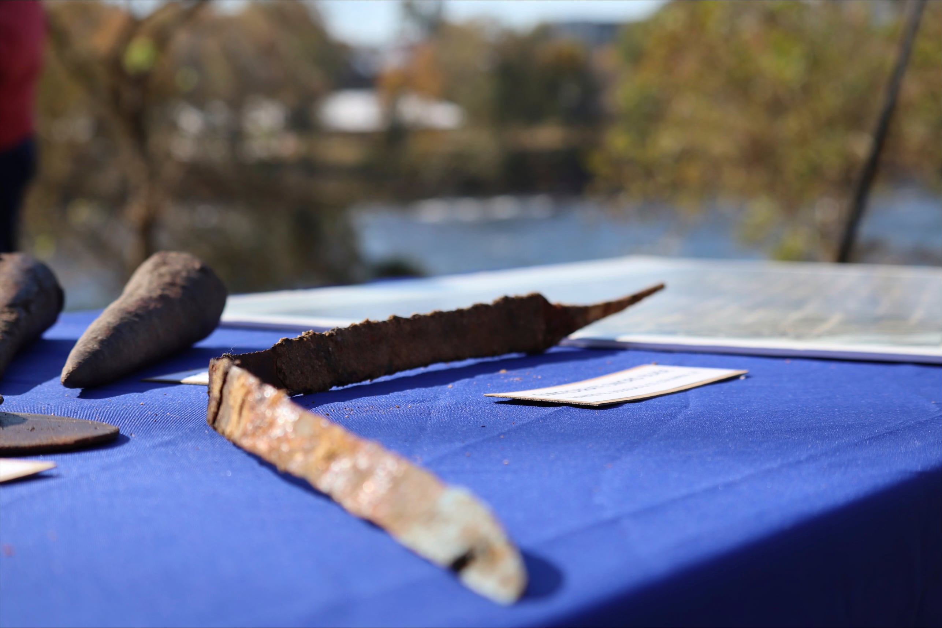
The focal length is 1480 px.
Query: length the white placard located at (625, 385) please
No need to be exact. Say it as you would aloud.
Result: Nine centimetres.
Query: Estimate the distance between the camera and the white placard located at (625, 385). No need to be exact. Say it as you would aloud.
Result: Fifty-one centimetres.
